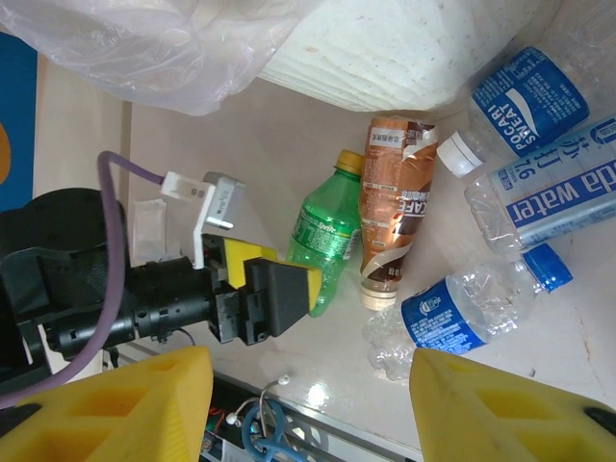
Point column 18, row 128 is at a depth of 60.8 centimetres.
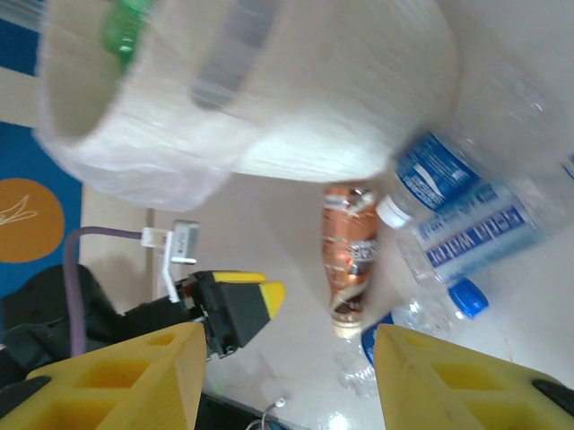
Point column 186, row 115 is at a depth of 17.5 centimetres.
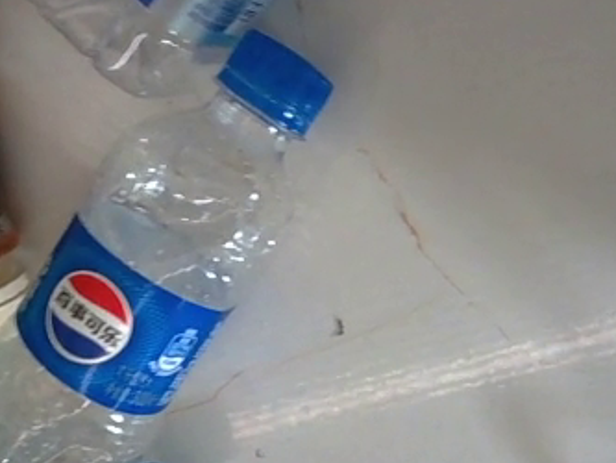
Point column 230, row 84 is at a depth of 20.1 centimetres.
